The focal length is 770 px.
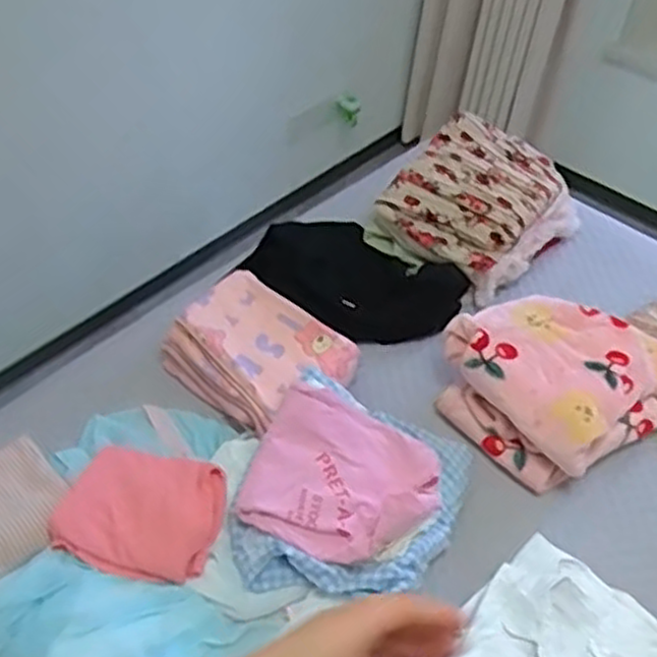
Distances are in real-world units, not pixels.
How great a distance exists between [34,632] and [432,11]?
6.354ft

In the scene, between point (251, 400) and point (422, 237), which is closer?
point (251, 400)

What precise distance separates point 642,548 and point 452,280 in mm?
489

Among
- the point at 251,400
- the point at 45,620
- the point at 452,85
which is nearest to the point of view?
the point at 45,620

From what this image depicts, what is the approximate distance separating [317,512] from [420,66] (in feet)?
5.48

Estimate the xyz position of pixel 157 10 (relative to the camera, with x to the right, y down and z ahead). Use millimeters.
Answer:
(-273, -506, 1190)

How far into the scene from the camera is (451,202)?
1341 millimetres

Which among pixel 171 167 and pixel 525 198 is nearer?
pixel 525 198

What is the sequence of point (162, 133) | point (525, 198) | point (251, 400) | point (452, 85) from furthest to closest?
point (452, 85)
point (162, 133)
point (525, 198)
point (251, 400)

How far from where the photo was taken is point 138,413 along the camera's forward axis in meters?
1.10

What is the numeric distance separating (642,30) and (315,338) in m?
1.56

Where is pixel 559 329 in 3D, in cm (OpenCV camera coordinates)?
(34.3, 0.0, 116.3)

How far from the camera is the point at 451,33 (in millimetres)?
2244

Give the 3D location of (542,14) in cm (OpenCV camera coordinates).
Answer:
(56.7, -83.2, 202.9)

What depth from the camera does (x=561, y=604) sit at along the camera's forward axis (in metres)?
0.96

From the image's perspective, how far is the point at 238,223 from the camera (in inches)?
79.35

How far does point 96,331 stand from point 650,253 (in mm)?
1231

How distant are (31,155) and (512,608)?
99.0 cm

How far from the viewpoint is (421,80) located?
2339mm

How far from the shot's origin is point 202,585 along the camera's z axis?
37.61 inches

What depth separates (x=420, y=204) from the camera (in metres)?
1.35

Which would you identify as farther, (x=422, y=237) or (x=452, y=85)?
(x=452, y=85)

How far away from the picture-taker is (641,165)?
7.619ft
